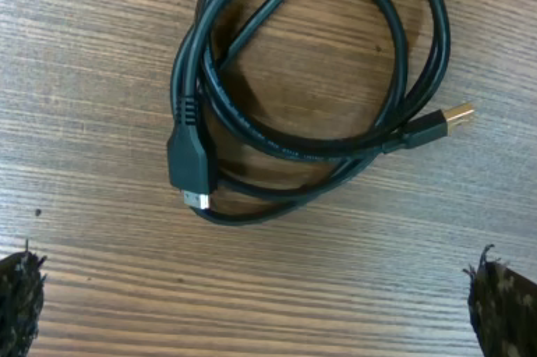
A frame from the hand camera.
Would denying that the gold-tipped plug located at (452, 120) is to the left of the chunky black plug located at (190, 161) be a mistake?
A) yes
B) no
B

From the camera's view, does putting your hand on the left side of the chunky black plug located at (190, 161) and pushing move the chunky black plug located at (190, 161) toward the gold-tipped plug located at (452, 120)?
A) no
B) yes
B

